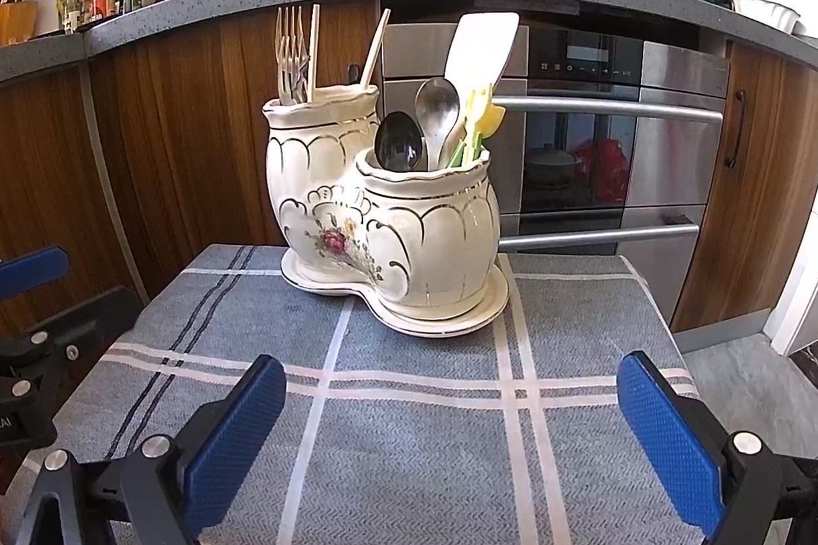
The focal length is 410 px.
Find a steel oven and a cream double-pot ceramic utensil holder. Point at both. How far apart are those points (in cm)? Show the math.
Steel oven: at (603, 149), depth ≈ 60.4 cm
Cream double-pot ceramic utensil holder: at (413, 237), depth ≈ 22.3 cm
Gap in the image plane ≈ 30.1 cm
Depth gap = 60.4 - 22.3 = 38.1 cm
Straight-line distance = sqrt(gap in the image plane^2 + depth gap^2) = sqrt(30.1^2 + 38.1^2) = 48.6 cm
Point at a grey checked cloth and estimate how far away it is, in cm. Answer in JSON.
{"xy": [435, 503], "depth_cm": 16.8}
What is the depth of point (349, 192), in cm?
24.7
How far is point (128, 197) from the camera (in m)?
0.517
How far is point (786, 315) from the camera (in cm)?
84.1
